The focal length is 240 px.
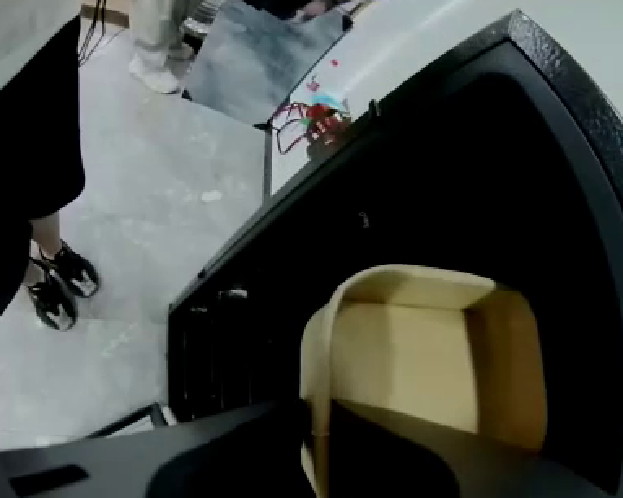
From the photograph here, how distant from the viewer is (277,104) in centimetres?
130.0

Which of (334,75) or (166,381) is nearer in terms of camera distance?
(166,381)

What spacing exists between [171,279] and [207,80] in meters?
1.02

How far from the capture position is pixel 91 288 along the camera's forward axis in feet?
2.22

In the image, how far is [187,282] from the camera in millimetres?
918

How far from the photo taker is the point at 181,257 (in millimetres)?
933

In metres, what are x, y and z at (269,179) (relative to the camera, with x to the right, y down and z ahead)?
(-0.217, -0.360, 1.260)

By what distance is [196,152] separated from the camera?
44.23 inches

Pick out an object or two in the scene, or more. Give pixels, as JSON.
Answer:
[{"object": "container", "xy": [446, 355]}]

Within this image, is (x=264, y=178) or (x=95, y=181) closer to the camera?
(x=95, y=181)

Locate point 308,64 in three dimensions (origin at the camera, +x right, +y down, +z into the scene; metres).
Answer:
(-0.018, -0.927, 1.108)

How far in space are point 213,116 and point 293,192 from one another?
1.35 m

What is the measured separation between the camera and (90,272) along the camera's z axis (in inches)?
27.33

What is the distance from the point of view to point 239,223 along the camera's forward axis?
3.776 ft

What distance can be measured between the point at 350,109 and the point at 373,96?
14.4 centimetres

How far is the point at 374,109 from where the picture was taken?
15.6cm

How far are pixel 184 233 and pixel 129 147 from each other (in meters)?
0.48

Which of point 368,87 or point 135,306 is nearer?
point 135,306
